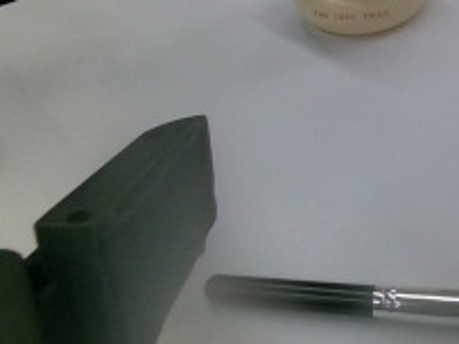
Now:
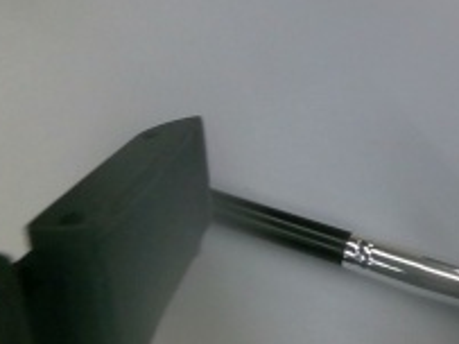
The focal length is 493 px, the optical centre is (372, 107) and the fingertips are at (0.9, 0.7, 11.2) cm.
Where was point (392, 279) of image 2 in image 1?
[415, 315]
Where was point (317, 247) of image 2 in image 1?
[346, 300]
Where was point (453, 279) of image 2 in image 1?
out of view
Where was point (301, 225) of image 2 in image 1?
[329, 284]
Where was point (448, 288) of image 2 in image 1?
out of view
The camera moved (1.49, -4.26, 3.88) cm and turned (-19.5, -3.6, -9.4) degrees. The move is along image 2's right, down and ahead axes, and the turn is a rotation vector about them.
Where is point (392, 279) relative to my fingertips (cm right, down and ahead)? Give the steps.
In image 1: (415, 315)
Lens distortion: small
With the camera's turn undone = (415, 315) rotated by (19.5, 3.6, 9.4) degrees = (423, 144)
Shift in y = 144 − 279 = -135 px
Pixels from centre = 144 − 107 = 37 px
Depth = (focal length × move down − pixels from centre × move ahead) / shift = (493 × (-4.26) − 37 × 3.88) / (-135) = (-2100.18 − 143.56) / (-135) = -2243.74 / (-135) = 16.6 cm
Right of the camera = (x − centre x) × depth / focal length = (392 − 372) × 16.6 / 493 = 0.7 cm
Down from the camera = (y − centre y) × depth / focal length = (279 − 107) × 16.6 / 493 = 5.8 cm
Offset = (right, down, depth) − fingertips = (0.7, 5.8, 16.6) − (0.9, 0.7, 11.2) = (-0.2, 5.1, 5.4) cm
Would the fingertips close on that exact spot? no
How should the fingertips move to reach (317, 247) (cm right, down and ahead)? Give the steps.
In image 1: (346, 300)
Lens distortion: small
With the camera's turn undone = (346, 300) rotated by (19.5, 3.6, 9.4) degrees = (362, 120)
Shift in y = 120 − 247 = -127 px
Pixels from centre = 120 − 107 = 13 px
Depth = (focal length × move down − pixels from centre × move ahead) / shift = (493 × (-4.26) − 13 × 3.88) / (-127) = (-2100.18 − 50.44) / (-127) = -2150.62 / (-127) = 16.9 cm
Right of the camera = (x − centre x) × depth / focal length = (317 − 372) × 16.9 / 493 = -1.9 cm
Down from the camera = (y − centre y) × depth / focal length = (247 − 107) × 16.9 / 493 = 4.8 cm
Offset = (right, down, depth) − fingertips = (-1.9, 4.8, 16.9) − (0.9, 0.7, 11.2) = (-2.8, 4.1, 5.7) cm
Would the fingertips close on that exact spot? no
